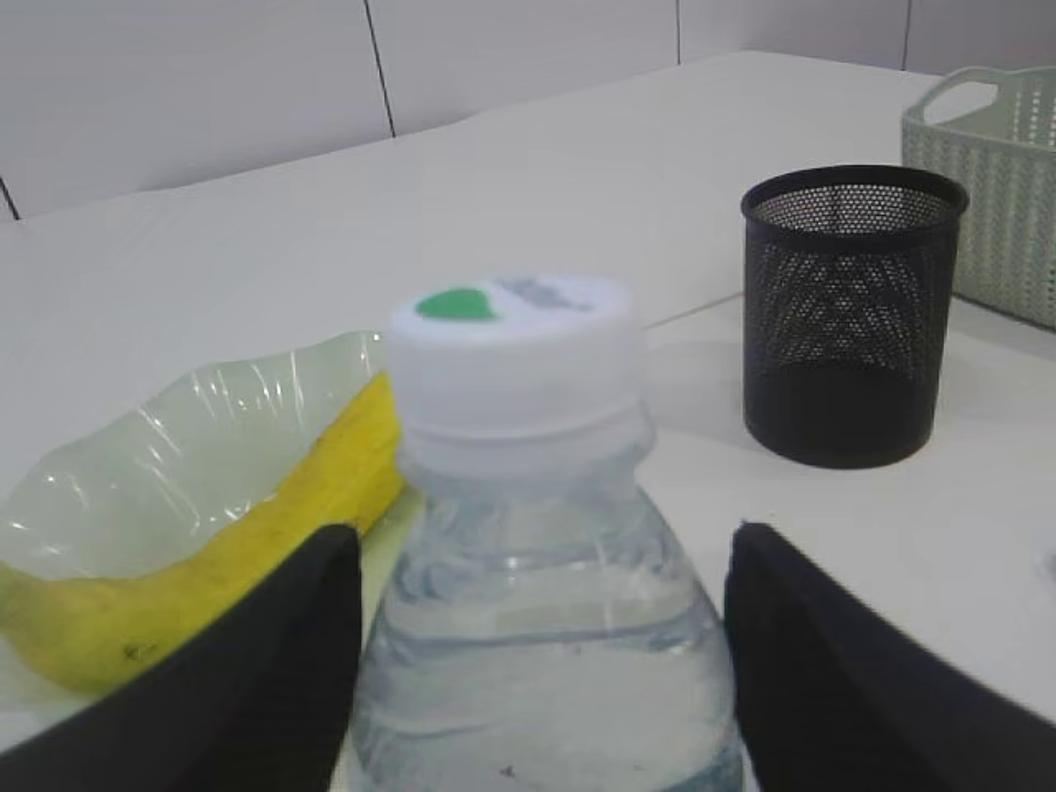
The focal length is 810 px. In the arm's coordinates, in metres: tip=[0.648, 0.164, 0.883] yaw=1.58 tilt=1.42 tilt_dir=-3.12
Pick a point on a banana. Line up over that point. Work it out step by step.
Banana: pixel (89, 634)
Where the gripper would land: below the image
Error right in the image ~ -0.140 m
Error up in the image ~ 0.081 m
Image right, in the arm's axes = (cos(yaw), sin(yaw)) = (cos(1.58), sin(1.58)) = (-0.009, 1.000)
Image up, in the arm's axes = (-sin(yaw), cos(yaw)) = (-1.000, -0.009)
Move = error right * image right + error up * image up = -0.140 * (-0.009, 1.000) + 0.081 * (-1.000, -0.009) = (-0.080, -0.141) m
Goal = tip + move = (0.648, 0.164) + (-0.080, -0.141) = (0.568, 0.023) m
Length of the move = sqrt((-0.080)**2 + (-0.141)**2) = 0.162 m
Already lined up (within 0.02 m)? 0.162 >= 0.02, so no
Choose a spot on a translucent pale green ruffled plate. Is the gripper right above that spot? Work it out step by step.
Translucent pale green ruffled plate: pixel (134, 495)
Where the gripper would land: below the image
Error right in the image ~ -0.173 m
Error up in the image ~ 0.174 m
Image right, in the arm's axes = (cos(yaw), sin(yaw)) = (cos(1.58), sin(1.58)) = (-0.009, 1.000)
Image up, in the arm's axes = (-sin(yaw), cos(yaw)) = (-1.000, -0.009)
Move = error right * image right + error up * image up = -0.173 * (-0.009, 1.000) + 0.174 * (-1.000, -0.009) = (-0.172, -0.175) m
Goal = tip + move = (0.648, 0.164) + (-0.172, -0.175) = (0.476, -0.011) m
Length of the move = sqrt((-0.172)**2 + (-0.175)**2) = 0.245 m
Lined up (within 0.02 m)? 0.245 >= 0.02, so no
